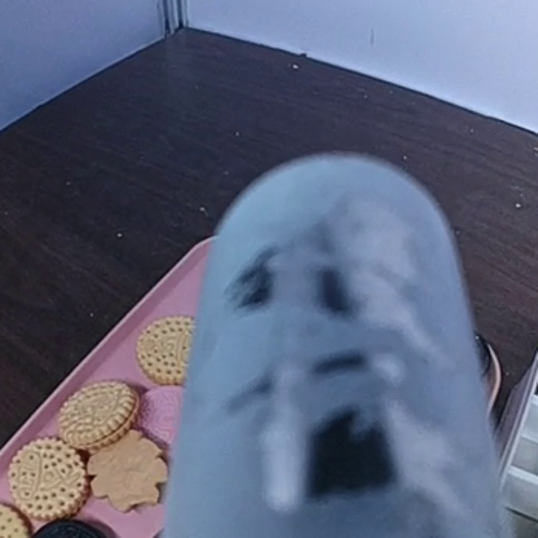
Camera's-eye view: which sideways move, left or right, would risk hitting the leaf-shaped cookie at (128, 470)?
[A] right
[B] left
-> [B] left
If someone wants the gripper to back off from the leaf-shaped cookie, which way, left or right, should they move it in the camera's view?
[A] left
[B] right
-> [B] right
